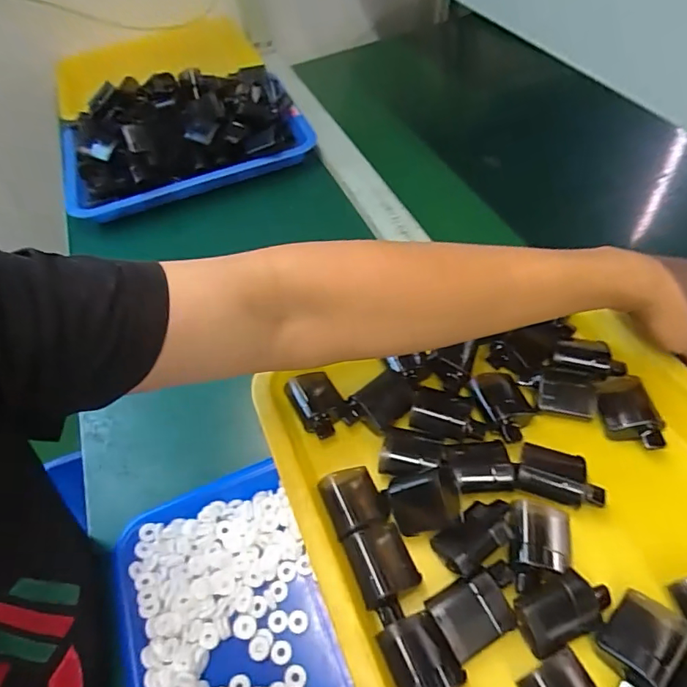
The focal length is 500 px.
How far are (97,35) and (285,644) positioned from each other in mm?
1009

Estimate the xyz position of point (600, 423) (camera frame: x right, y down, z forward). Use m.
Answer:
(0.191, 0.060, 0.372)

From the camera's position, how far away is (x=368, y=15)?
1.046 m

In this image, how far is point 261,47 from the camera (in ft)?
3.073

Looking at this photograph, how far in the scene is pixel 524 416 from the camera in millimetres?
378

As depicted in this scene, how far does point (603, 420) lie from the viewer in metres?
0.372

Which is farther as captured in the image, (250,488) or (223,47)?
(223,47)

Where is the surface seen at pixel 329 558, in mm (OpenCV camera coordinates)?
(-9, 131, 305)

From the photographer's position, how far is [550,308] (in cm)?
32.8

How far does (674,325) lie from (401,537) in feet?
0.769

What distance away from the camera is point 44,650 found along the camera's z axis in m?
0.280

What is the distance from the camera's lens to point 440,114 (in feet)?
3.300

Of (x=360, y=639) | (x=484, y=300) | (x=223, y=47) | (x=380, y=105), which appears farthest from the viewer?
(x=380, y=105)

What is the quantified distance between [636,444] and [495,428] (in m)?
0.102

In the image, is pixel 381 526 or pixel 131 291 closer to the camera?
pixel 131 291

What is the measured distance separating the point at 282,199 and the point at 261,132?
0.090 meters

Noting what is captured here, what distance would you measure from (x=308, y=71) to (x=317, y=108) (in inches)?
11.08

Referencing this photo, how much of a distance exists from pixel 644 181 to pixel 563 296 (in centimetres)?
38.9

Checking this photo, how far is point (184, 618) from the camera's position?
1.087ft

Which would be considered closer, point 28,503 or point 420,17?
point 28,503

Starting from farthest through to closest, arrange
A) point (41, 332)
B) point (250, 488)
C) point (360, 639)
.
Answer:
point (250, 488) > point (360, 639) > point (41, 332)

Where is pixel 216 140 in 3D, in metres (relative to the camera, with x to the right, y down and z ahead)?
(-0.165, -0.263, 0.651)

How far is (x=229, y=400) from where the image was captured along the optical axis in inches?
19.31
